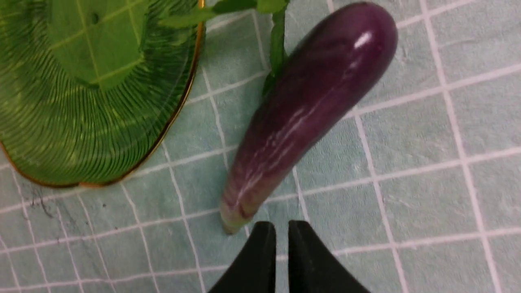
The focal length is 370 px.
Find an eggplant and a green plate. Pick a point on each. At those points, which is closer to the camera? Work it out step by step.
Eggplant: pixel (340, 58), depth ≈ 18.2 cm
Green plate: pixel (98, 66), depth ≈ 29.6 cm
Compare the depths: 18.2 < 29.6
Closer to the camera: eggplant
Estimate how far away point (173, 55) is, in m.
0.264
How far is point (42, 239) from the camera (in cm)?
35.6
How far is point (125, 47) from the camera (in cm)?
28.3
